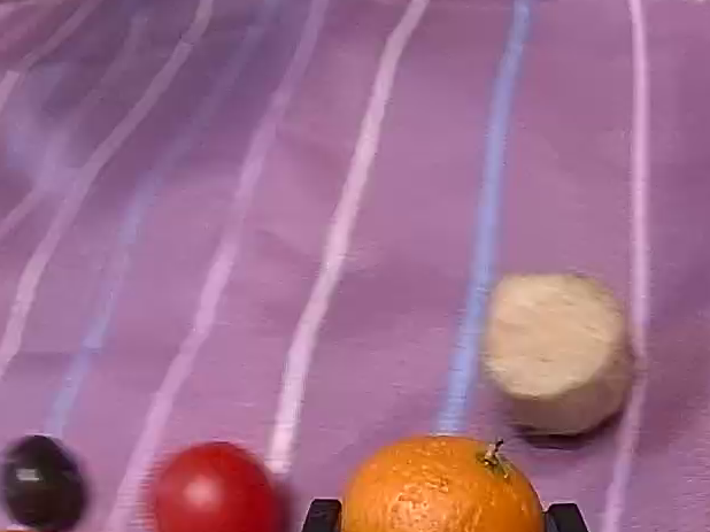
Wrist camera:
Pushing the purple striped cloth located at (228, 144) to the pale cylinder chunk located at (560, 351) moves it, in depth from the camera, closer
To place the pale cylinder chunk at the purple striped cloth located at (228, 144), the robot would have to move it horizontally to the left in the image.
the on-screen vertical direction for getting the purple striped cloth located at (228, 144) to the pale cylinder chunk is down
